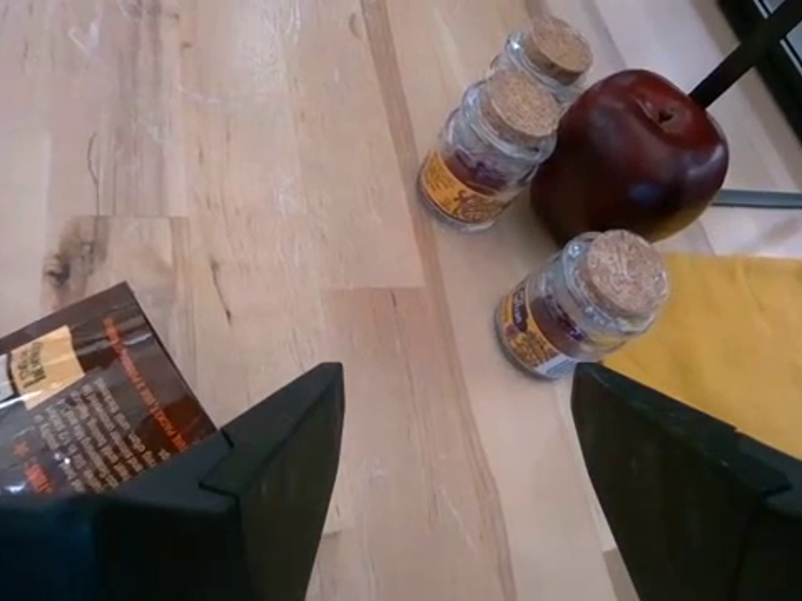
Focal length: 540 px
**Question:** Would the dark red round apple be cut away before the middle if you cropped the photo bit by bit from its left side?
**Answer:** No.

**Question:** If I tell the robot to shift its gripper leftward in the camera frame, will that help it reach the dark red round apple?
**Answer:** No.

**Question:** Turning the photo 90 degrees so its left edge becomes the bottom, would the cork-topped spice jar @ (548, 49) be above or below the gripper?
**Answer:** Above.

